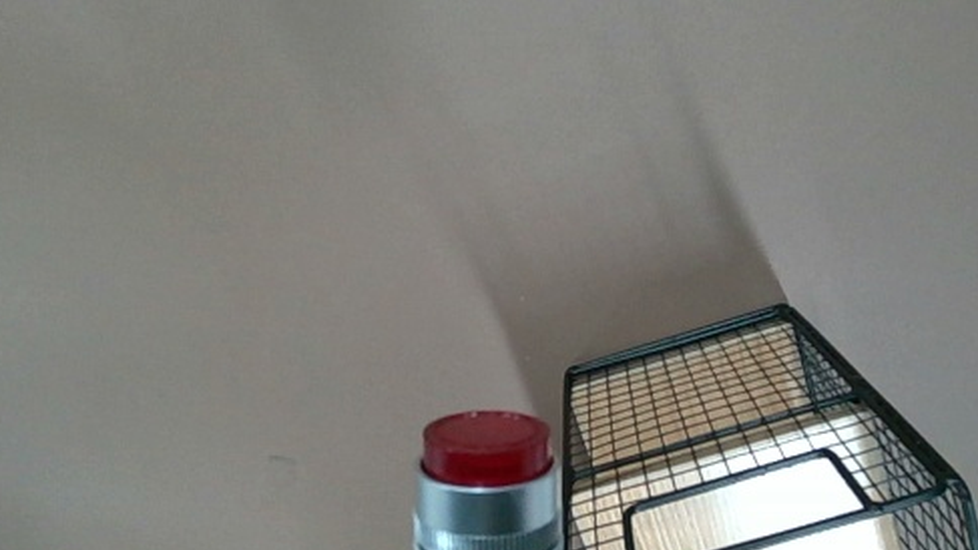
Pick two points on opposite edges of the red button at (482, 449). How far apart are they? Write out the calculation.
Physical span ~ 2.2 cm
Edges: (424, 449), (549, 449)
Apparent span = 549 - 424 = 125 px
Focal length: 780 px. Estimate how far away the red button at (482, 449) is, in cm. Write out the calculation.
Depth = focal length * physical span / apparent span = 780 * 2.2 / 125 = 13.7 cm
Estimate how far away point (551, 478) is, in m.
0.140
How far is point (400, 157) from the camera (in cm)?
49.8
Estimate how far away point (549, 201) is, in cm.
50.3
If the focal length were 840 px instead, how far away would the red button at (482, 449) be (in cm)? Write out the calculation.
Depth = focal length * physical span / apparent span = 840 * 2.2 / 125 = 14.8 cm
